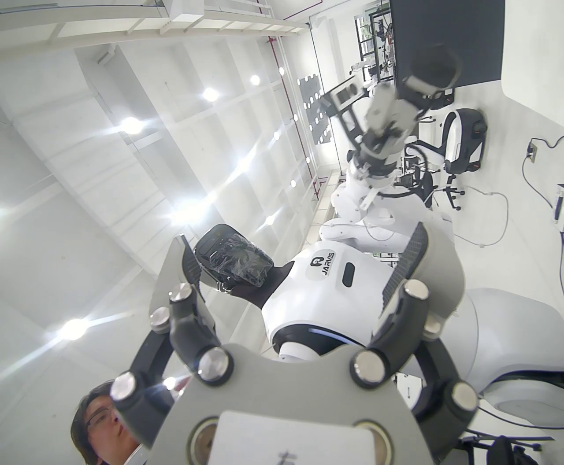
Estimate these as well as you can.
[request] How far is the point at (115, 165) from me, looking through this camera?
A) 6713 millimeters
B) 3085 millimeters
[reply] B
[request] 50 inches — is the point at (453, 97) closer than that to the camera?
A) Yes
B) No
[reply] B
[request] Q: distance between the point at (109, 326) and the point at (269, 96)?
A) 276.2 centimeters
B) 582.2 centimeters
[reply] B
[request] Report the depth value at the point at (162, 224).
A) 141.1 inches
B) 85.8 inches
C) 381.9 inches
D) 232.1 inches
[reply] A
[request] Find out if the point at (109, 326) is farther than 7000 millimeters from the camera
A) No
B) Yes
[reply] A
